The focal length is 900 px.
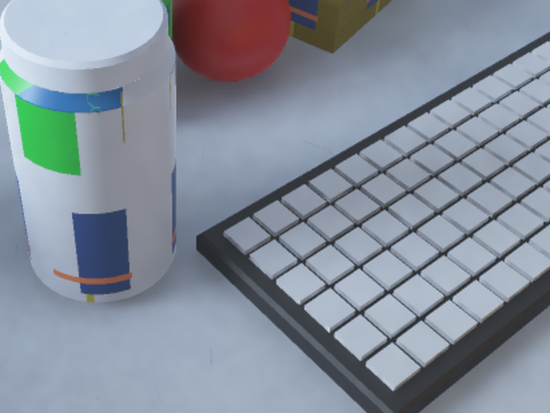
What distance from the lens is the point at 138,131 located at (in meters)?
0.35

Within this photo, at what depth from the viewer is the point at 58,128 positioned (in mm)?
342

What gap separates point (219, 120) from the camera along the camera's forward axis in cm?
52.4

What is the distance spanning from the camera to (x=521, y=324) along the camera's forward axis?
0.43 m

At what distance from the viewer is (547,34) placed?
0.58m

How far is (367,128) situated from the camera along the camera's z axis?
52.8 cm

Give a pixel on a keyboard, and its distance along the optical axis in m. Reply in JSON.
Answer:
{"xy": [481, 205], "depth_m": 0.465}

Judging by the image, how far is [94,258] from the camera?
39.5 centimetres

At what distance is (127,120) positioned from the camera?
1.136 ft
